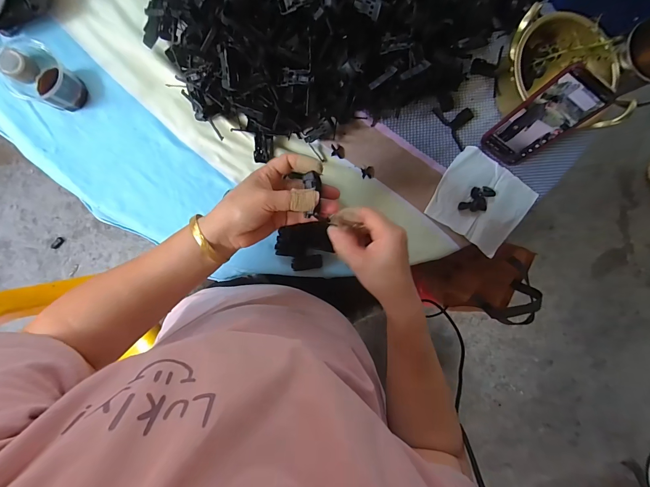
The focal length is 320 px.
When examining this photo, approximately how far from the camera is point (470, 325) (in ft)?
4.769

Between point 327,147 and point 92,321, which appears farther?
point 327,147

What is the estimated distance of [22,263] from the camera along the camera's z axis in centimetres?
122.5

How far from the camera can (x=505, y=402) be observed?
1.484 m

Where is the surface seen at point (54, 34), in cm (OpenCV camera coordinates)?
(-38.2, -29.5, 45.0)

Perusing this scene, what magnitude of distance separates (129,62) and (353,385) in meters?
0.525

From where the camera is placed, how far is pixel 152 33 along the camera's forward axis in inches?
16.88

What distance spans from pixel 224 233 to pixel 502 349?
1537 mm

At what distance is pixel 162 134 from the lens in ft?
1.545

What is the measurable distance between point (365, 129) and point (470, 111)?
18.5 cm

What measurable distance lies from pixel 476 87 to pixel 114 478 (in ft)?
2.131

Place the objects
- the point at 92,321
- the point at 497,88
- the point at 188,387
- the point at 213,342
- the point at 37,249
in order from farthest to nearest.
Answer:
the point at 37,249 > the point at 497,88 > the point at 92,321 > the point at 213,342 > the point at 188,387

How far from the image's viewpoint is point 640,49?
54.1cm

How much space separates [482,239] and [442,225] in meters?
0.076

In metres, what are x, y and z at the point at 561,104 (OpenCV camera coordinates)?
(0.331, -0.195, 0.447)

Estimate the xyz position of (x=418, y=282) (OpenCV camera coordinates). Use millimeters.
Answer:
(304, 126, 1032)

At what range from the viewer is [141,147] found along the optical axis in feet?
1.542

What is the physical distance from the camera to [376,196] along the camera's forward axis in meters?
0.517

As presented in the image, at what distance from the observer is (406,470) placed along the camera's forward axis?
222 mm

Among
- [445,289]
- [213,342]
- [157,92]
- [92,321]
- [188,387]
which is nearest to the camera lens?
[188,387]

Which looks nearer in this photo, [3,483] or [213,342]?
[3,483]

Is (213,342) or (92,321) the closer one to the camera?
(213,342)

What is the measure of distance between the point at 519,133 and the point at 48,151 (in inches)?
27.73
